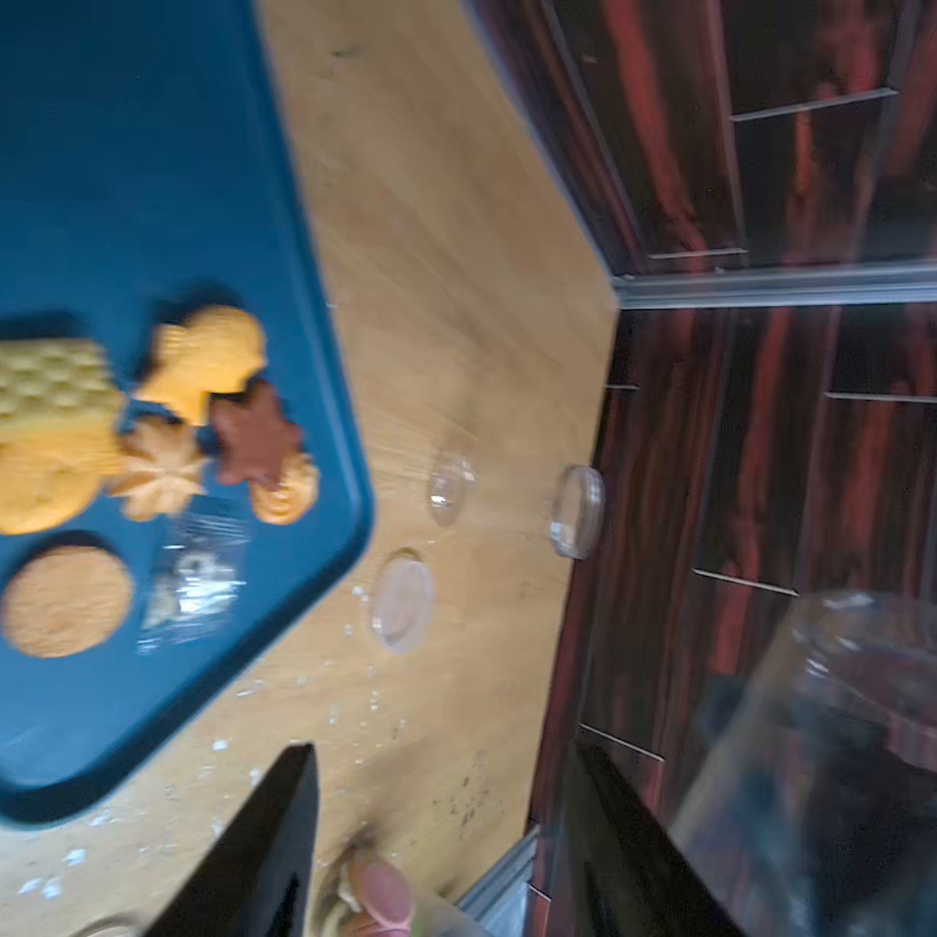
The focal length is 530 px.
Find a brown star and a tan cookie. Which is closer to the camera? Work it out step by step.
Brown star: pixel (256, 434), depth ≈ 25.5 cm
Tan cookie: pixel (64, 603), depth ≈ 20.3 cm
Compare the depths: 20.3 < 25.5
Answer: tan cookie
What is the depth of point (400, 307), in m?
0.36
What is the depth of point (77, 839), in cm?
22.9
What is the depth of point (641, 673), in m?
0.68
